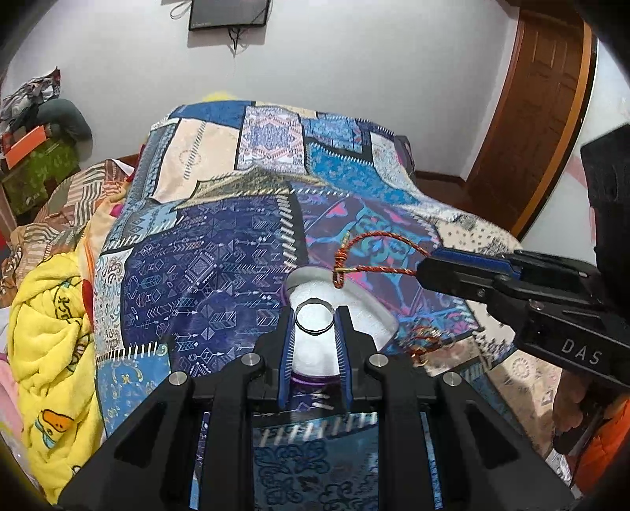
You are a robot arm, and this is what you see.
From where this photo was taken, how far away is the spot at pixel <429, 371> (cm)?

18.8 cm

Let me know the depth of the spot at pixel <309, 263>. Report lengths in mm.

249 mm

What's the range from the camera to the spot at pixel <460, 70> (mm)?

1158 mm

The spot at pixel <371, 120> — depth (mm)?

1409 mm

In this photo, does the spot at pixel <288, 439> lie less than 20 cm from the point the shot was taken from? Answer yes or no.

yes

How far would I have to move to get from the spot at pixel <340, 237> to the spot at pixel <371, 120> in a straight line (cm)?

147.3 cm

